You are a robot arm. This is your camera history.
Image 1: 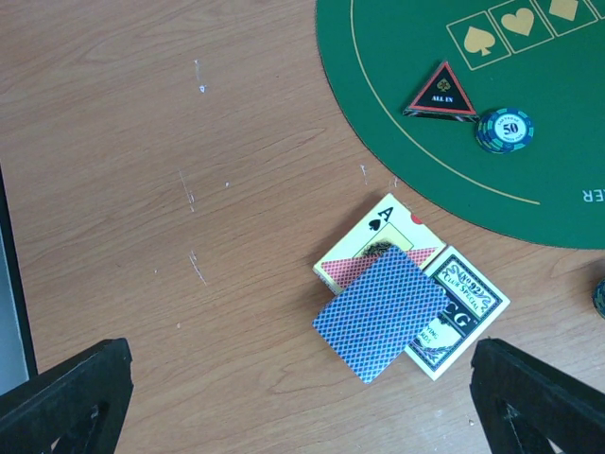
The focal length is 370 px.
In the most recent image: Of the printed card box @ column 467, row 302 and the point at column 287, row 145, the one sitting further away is the point at column 287, row 145.
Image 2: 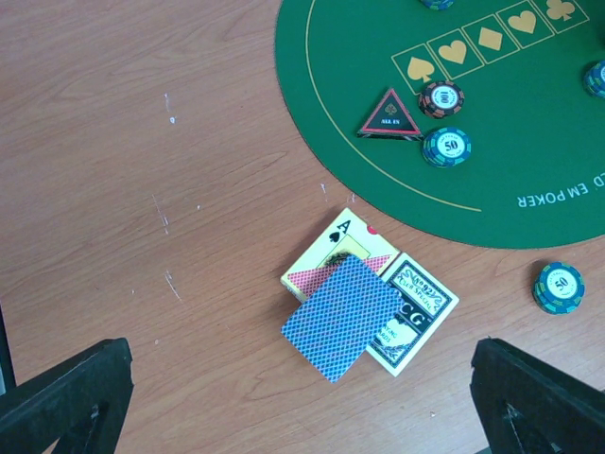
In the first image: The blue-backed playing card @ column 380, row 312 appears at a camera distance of 28.2 cm.
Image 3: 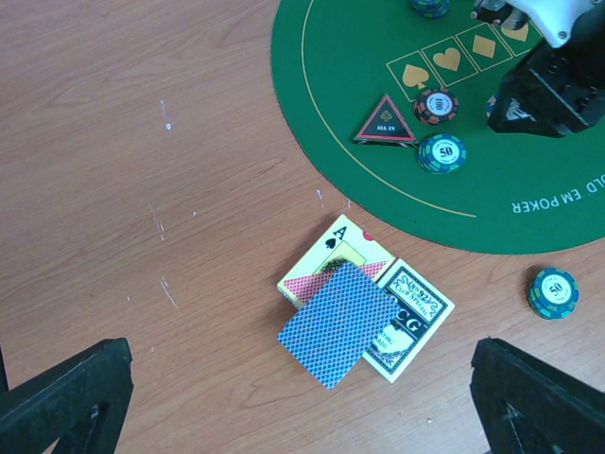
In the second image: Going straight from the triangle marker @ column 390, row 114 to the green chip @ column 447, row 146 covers 6.6 cm.
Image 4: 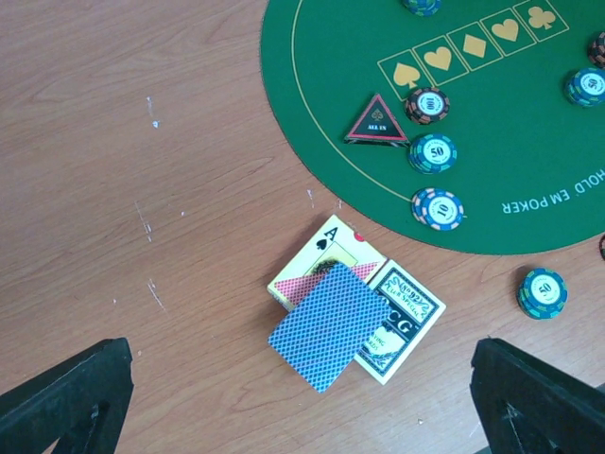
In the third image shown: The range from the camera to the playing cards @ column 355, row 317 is 31.2 cm.
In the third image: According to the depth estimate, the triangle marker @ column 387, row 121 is 38.6 cm from the camera.
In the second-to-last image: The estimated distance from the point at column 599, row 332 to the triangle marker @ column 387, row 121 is 28.2 cm.
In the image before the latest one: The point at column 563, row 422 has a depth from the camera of 6.3 cm.
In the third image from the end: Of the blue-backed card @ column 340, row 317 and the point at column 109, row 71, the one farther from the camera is the point at column 109, row 71.
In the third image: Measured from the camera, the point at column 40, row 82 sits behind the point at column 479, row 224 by 6.1 cm.
